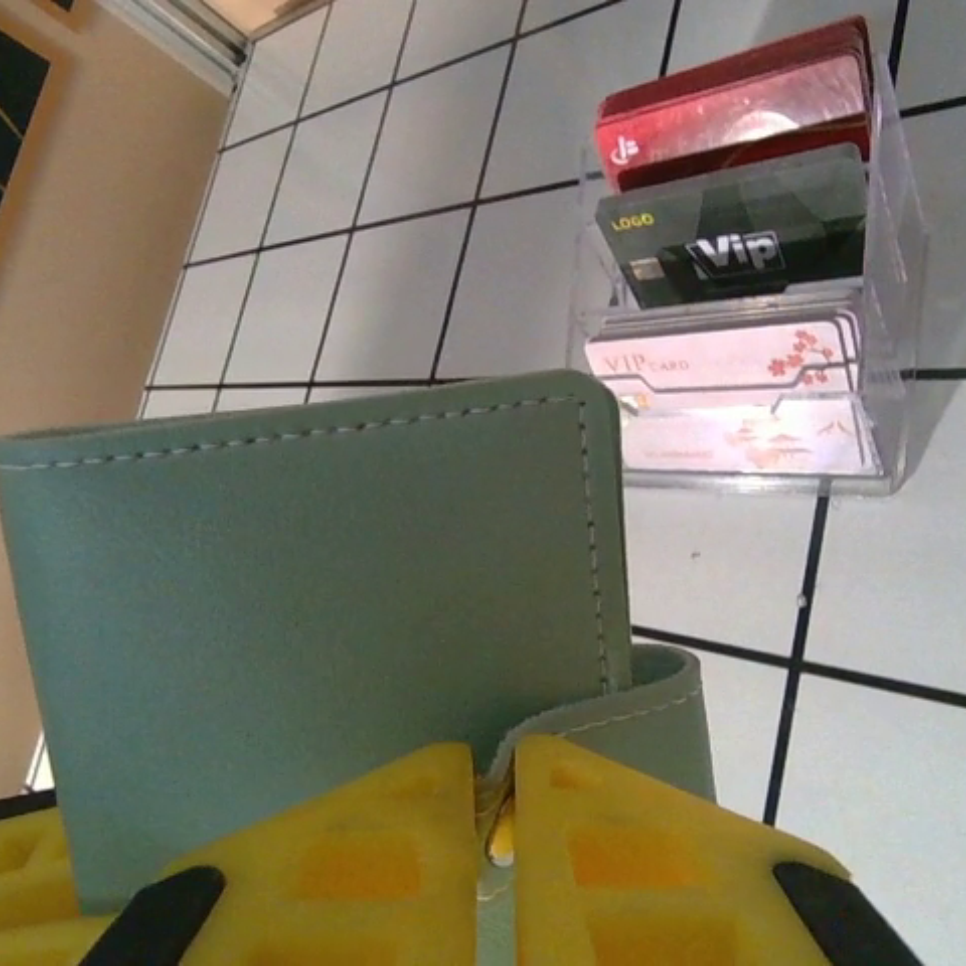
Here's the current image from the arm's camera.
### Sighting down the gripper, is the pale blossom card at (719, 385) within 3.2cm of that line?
no

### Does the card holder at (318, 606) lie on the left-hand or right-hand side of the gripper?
left

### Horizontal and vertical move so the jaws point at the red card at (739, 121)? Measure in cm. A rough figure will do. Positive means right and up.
8, 7

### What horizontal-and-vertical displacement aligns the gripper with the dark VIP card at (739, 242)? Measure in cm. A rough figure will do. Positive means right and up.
8, 3

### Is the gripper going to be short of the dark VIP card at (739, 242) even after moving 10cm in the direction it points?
yes

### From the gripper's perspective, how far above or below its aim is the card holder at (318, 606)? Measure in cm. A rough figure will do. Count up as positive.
2

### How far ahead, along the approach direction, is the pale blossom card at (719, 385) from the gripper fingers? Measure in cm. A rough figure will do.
18

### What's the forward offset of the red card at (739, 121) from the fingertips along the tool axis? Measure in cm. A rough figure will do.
20

